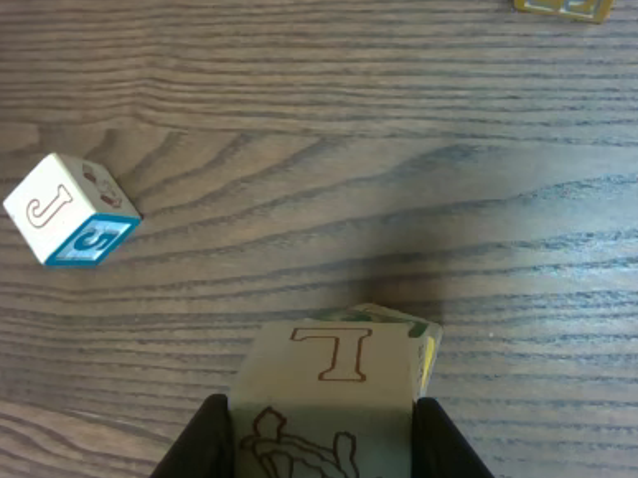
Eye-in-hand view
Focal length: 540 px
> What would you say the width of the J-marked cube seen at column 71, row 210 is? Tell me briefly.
Around 41 mm across.
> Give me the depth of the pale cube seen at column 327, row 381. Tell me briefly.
Maybe 87 mm.
